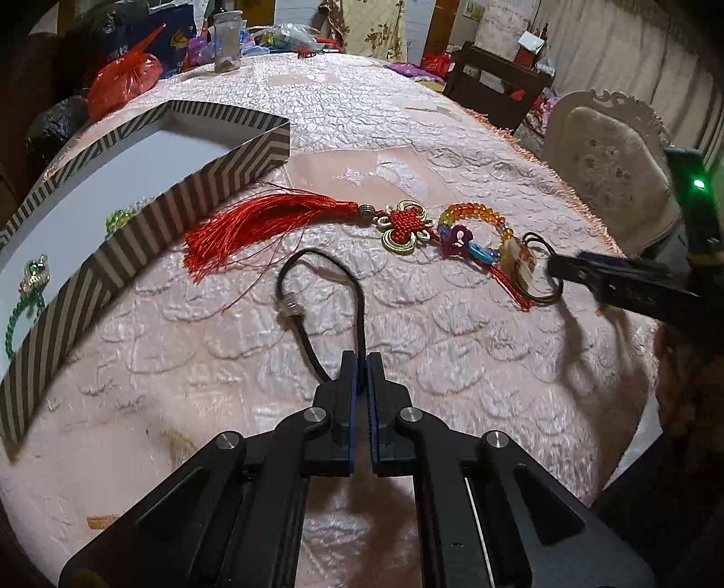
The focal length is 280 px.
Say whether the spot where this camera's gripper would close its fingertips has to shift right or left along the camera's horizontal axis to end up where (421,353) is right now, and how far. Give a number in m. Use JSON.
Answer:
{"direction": "right", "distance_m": 0.032}

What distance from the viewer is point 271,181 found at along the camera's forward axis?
0.198 m

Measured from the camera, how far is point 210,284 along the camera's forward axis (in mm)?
141

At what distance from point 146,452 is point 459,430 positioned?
14.9 centimetres

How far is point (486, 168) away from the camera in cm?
26.7

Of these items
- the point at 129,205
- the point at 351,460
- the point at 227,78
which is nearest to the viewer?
the point at 351,460

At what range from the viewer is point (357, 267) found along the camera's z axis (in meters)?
0.160

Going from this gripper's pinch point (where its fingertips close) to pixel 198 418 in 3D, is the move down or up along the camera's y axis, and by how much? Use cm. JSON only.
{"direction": "down", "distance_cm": 2.0}

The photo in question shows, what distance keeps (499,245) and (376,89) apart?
39.5 cm

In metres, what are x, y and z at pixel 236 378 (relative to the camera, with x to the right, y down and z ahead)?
(-0.056, 0.038, 0.116)

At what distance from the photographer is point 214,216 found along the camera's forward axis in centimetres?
17.0

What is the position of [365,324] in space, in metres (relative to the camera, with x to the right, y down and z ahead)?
(0.004, 0.015, 0.141)

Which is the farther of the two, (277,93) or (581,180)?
(581,180)

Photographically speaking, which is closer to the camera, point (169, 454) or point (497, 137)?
point (169, 454)

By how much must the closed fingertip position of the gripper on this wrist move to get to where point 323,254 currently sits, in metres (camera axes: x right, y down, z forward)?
(-0.020, -0.059, 0.032)

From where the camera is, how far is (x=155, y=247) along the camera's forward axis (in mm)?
141

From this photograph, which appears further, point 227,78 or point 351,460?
point 227,78

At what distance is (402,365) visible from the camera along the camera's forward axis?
0.131 metres

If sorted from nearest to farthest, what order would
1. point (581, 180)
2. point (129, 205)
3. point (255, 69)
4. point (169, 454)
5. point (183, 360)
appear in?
point (169, 454), point (183, 360), point (129, 205), point (255, 69), point (581, 180)

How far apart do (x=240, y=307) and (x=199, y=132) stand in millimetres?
240

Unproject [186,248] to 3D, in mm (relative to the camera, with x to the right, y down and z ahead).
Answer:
(-110, -30, 153)

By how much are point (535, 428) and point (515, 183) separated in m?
0.263

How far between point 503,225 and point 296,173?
0.177m

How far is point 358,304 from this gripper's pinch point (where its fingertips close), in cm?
3.4

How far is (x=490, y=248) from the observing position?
19.1cm

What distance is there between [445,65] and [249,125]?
347.6 cm

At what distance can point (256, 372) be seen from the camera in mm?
119
